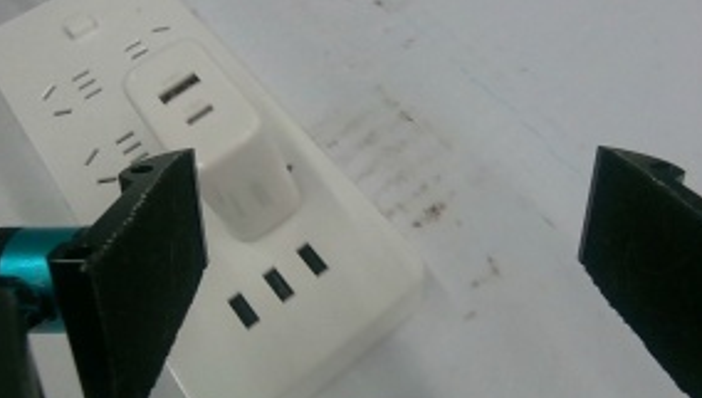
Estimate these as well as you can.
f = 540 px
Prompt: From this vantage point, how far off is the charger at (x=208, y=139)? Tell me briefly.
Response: From where the picture was taken, the charger at (x=208, y=139) is about 14.6 centimeters away.

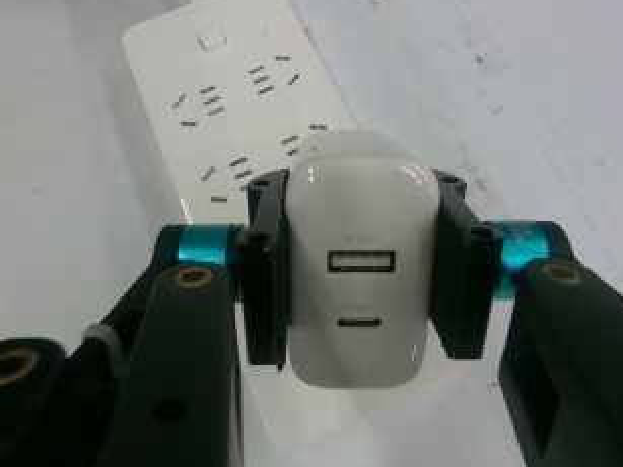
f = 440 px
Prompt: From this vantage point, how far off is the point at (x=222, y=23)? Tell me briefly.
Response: From where the picture was taken, the point at (x=222, y=23) is about 22.1 centimeters away.

